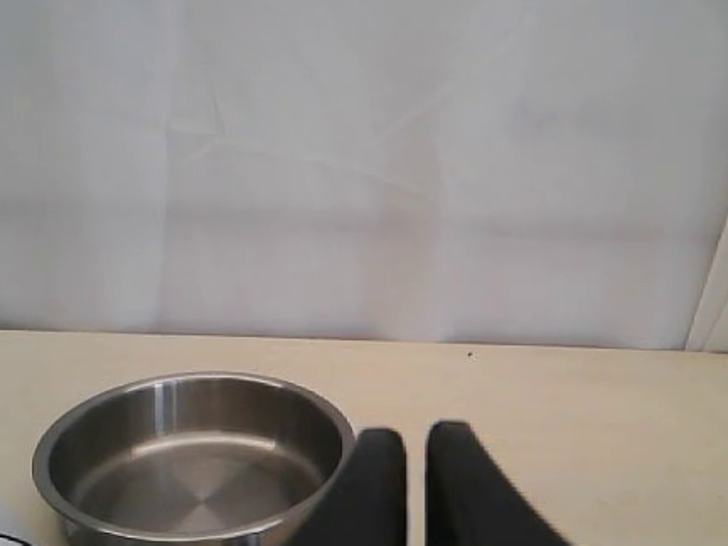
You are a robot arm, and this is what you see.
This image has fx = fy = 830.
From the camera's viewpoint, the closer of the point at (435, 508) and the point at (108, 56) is the point at (435, 508).
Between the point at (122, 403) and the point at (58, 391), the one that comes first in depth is the point at (122, 403).
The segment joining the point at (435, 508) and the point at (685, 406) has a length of 61.4 centimeters.
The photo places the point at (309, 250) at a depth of 71.8 centimeters.
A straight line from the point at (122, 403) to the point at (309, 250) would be 23.2 centimeters long.
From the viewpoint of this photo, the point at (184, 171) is 68.9 centimeters away.
